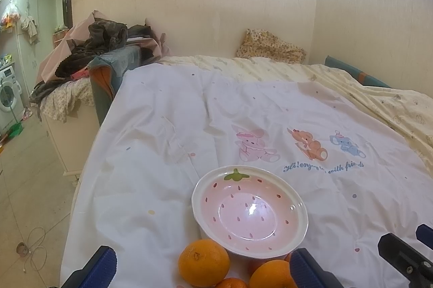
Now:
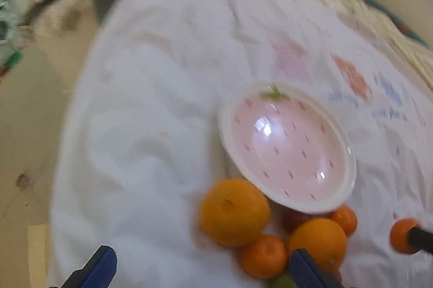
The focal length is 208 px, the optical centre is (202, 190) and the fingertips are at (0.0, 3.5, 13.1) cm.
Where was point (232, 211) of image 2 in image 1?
[199, 259]
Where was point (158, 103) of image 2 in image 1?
[146, 189]
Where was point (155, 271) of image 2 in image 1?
out of view
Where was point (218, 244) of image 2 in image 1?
[193, 286]
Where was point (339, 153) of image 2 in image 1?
[294, 212]
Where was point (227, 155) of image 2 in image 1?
[199, 226]
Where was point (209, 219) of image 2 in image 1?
[184, 267]
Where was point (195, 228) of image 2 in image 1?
[176, 277]
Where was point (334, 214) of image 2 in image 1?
[287, 256]
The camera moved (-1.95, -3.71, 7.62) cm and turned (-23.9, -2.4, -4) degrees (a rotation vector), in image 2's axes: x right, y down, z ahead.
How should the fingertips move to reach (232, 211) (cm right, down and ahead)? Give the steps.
In image 1: (199, 259)
Lens distortion: too large to triangulate
Depth by eye: about 16.7 cm
Right of the camera = (x - centre x) * depth / focal length = (232 - 202) * 16.7 / 208 = 2.4 cm
Down from the camera = (y - centre y) * depth / focal length = (211 - 190) * 16.7 / 208 = 1.7 cm
From the fingertips = (right, down, depth) - fingertips = (2.4, 1.7, 16.7) - (0.0, 3.5, 13.1) = (2.4, -1.8, 3.6) cm
Would the fingertips close on that exact spot? no
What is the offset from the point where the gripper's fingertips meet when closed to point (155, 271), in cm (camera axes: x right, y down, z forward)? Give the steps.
In image 1: out of view, so can't triangulate
Depth by eye: about 16.8 cm
Right of the camera: about -4.0 cm
Down from the camera: about 7.1 cm
From the fingertips = (right, down, depth) - fingertips = (-4.0, 7.1, 16.8) - (0.0, 3.5, 13.1) = (-4.0, 3.6, 3.7) cm
Would the fingertips close on that exact spot? no
